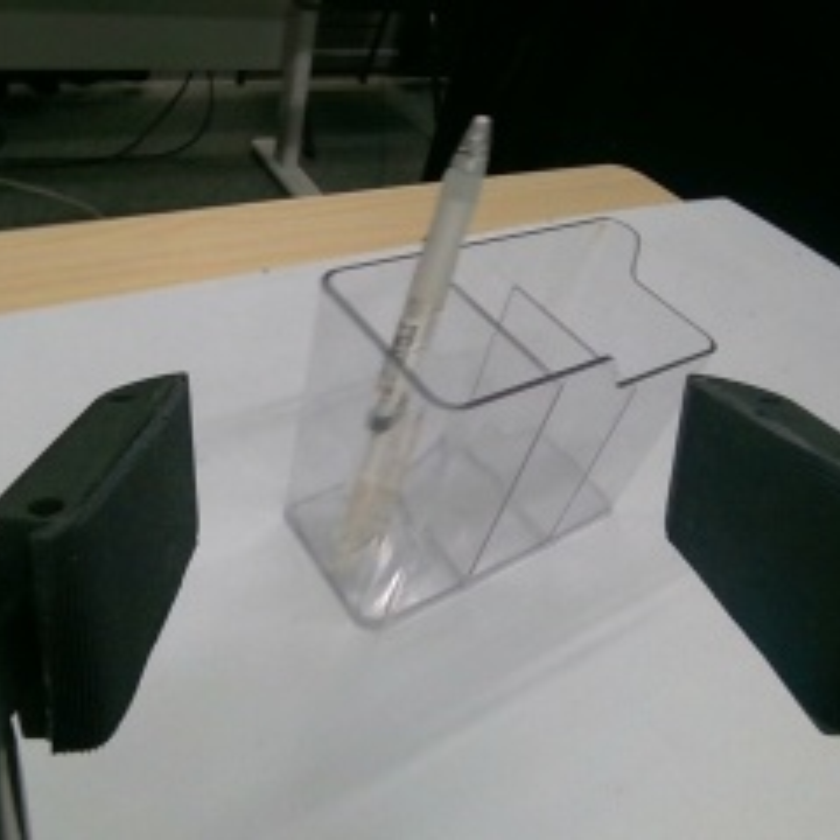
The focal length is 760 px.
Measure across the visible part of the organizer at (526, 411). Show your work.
Real size ~ 14.4 cm
Edge pixels: (293, 481), (659, 298)
Size in pixels = sqrt((659 - 293)**2 + (481 - 298)**2) = 409 px
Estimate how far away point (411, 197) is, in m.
0.528
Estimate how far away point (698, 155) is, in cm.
106.9
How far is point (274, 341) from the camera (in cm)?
35.2
